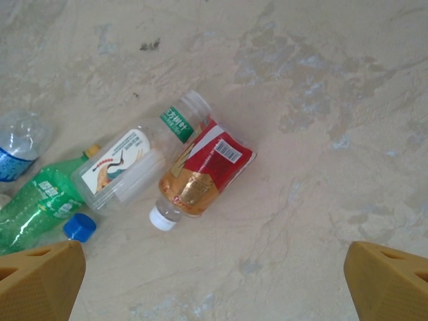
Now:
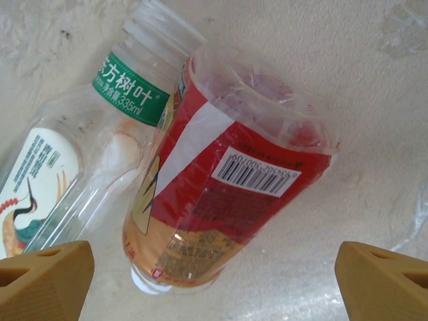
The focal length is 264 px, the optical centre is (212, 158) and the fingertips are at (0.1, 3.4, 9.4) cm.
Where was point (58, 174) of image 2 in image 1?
[139, 149]
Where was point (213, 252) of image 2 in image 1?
[204, 188]
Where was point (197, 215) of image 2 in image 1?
[204, 165]
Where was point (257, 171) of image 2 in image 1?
[228, 149]
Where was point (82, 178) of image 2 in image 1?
[149, 154]
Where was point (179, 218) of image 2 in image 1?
[197, 166]
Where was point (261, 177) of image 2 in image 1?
[229, 152]
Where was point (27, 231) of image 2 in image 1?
[113, 174]
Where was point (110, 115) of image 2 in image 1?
[167, 131]
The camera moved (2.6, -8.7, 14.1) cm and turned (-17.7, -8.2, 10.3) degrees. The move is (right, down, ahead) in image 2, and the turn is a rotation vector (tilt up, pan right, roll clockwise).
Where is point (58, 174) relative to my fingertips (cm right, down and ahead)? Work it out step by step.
Match in image 1: (139, 149)
Lens distortion: small
With the camera's turn undone = (139, 149) rotated by (17.7, 8.2, -10.3) degrees = (168, 76)
Disparity in x = 168 - 58 = 110 px
Pixels from centre = 168 - 212 = -44 px
Depth = (focal length · move right - pixels from centre · move ahead) / disparity = (264 · 2.6 - (-44) · 14.1) / 110 = (686.4 - (-620.4)) / 110 = 1306.8 / 110 = 11.9 cm
Right of the camera = (x - centre x) · depth / focal length = (58 - 212) · 11.9 / 264 = -6.9 cm
Down from the camera = (y - centre y) · depth / focal length = (174 - 158) · 11.9 / 264 = 0.7 cm
Offset = (right, down, depth) - fingertips = (-6.9, 0.7, 11.9) - (0.1, 3.4, 9.4) = (-7.0, -2.7, 2.5) cm
Is that point where the fingertips would close? no
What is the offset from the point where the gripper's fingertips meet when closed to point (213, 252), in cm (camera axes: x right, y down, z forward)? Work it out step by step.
Match in image 1: (204, 188)
Lens distortion: small
With the camera's turn undone = (204, 188) rotated by (17.7, 8.2, -10.3) degrees = (240, 103)
Disparity in y = 103 - 252 = -149 px
Pixels from centre = 103 - 158 = -55 px
Depth = (focal length · move down - pixels from centre · move ahead) / disparity = (264 · (-8.7) - (-55) · 14.1) / (-149) = (-2296.8 - (-775.5)) / (-149) = -1521.3 / (-149) = 10.2 cm
Right of the camera = (x - centre x) · depth / focal length = (213 - 212) · 10.2 / 264 = 0.0 cm
Down from the camera = (y - centre y) · depth / focal length = (252 - 158) · 10.2 / 264 = 3.6 cm
Offset = (right, down, depth) - fingertips = (0.0, 3.6, 10.2) - (0.1, 3.4, 9.4) = (-0.1, 0.2, 0.8) cm
Is that point where the fingertips would close? maybe
